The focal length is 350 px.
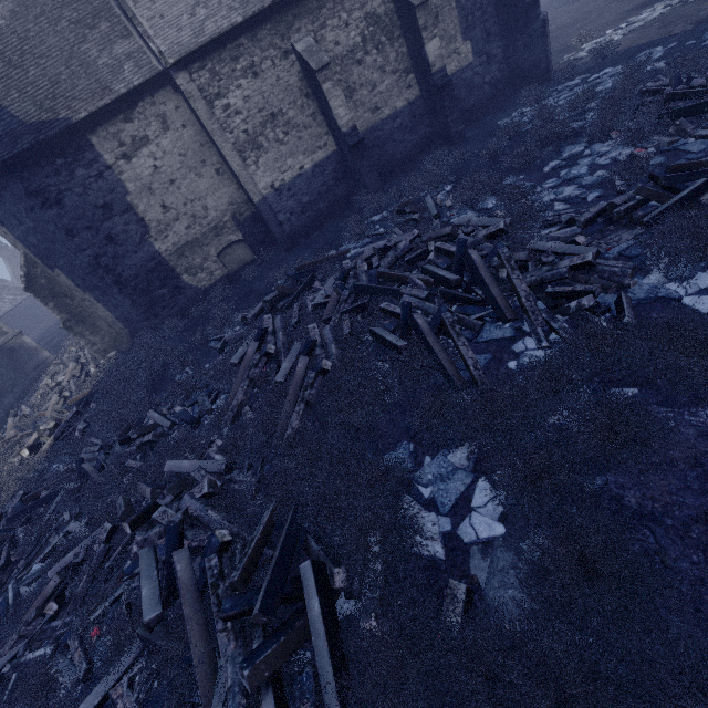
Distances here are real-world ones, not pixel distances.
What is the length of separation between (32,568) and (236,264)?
1194 centimetres

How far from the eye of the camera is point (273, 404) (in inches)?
273

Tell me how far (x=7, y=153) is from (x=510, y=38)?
19205 millimetres

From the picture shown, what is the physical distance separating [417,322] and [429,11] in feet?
44.5

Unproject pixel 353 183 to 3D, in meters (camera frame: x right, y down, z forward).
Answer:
(-0.02, -7.33, 15.17)

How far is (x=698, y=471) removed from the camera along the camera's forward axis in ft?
11.2

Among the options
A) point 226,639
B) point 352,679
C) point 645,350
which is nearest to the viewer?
point 352,679

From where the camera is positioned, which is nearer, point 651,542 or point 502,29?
point 651,542

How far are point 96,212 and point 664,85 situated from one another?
57.3 feet

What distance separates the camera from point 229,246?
1527 cm

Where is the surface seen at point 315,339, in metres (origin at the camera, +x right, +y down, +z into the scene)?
(-0.79, -0.31, 7.29)

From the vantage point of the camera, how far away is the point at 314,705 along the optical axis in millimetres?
3174

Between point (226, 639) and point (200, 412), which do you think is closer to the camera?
point (226, 639)

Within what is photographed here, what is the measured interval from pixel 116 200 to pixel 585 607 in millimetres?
16187

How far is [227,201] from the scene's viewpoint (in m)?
14.2

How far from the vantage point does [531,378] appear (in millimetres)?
4676

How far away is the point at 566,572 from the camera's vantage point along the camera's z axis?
10.3ft

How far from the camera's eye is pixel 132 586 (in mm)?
5523

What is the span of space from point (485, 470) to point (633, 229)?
503 cm

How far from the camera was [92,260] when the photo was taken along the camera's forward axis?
523 inches

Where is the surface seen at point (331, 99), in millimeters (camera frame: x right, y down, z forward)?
(-813, -9145, 12695)

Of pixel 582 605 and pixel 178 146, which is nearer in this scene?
pixel 582 605

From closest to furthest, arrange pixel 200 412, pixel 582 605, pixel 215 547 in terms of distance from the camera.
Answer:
1. pixel 582 605
2. pixel 215 547
3. pixel 200 412
